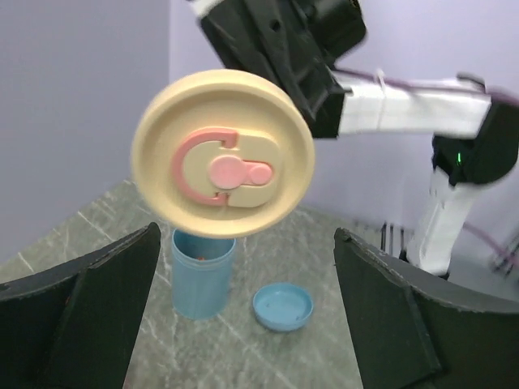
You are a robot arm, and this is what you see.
Looking down the gripper's axis, the fingertips are behind the lid at (224, 154) by 5.9 centimeters.
The horizontal offset in the image from the tool tip to the lid at (224, 154) is 1.5 centimeters left.
